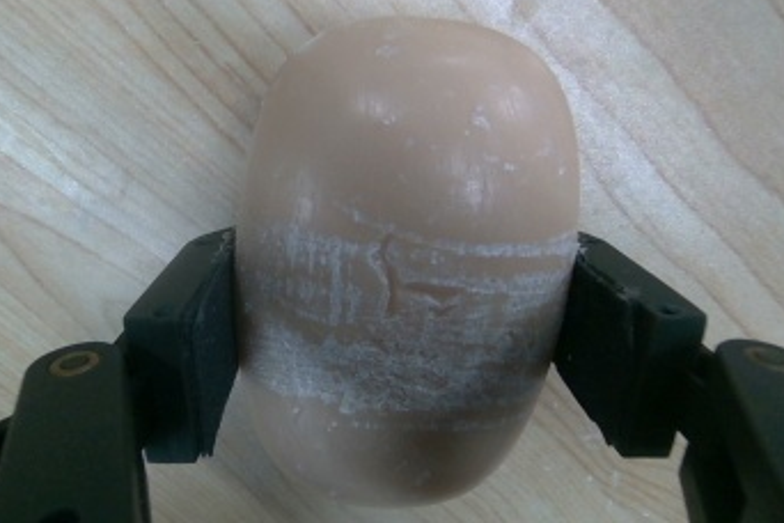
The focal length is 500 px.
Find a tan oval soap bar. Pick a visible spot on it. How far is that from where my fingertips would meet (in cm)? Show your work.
Where the fingertips would meet: pixel (403, 276), depth ≈ 11.2 cm
Tan oval soap bar: pixel (409, 260), depth ≈ 6.2 cm
Forward = object depth - fingertip depth = 6.2 - 11.2 = -5.0 cm
Right of the fingertips ≈ -0.3 cm
Down from the fingertips ≈ -0.5 cm
Straight-line distance = √(forward² + right² + down²) = √((-5.0)² + (-0.3)² + (-0.5)²) = 5.0 cm
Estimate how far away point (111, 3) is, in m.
0.09
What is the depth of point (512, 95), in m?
0.06
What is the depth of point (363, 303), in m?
0.07
